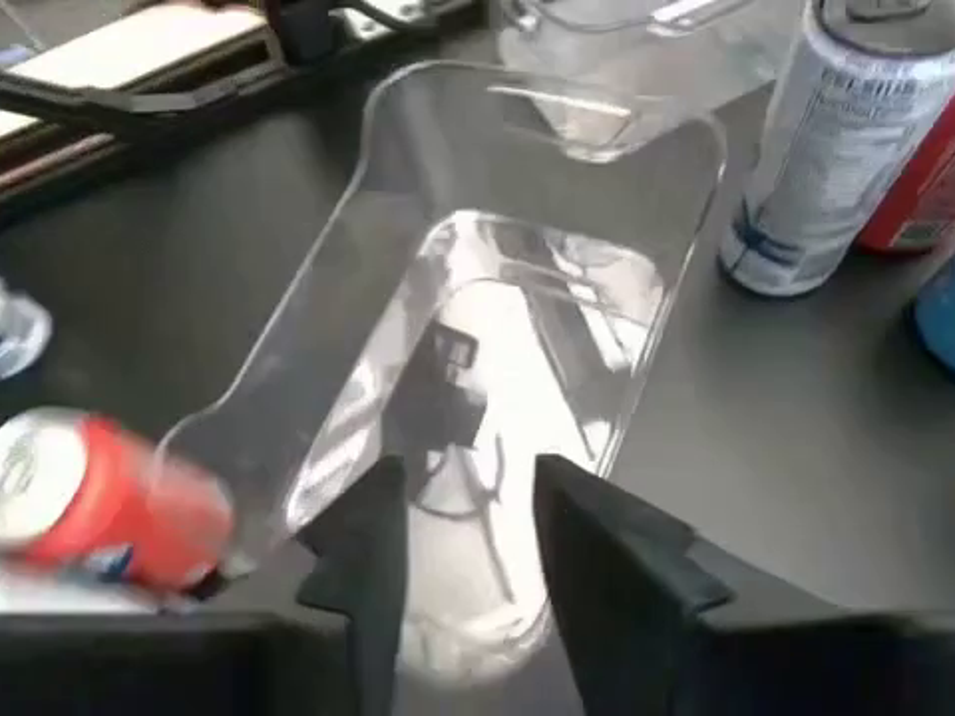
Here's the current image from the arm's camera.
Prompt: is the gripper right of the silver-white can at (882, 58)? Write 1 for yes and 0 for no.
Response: 0

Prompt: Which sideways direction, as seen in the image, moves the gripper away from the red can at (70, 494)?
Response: Right

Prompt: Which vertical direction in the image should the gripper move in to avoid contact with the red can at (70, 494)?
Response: Up

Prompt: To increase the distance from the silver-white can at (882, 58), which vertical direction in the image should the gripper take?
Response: Down

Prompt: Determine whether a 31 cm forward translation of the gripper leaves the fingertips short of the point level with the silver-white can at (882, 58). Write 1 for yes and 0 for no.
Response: 0

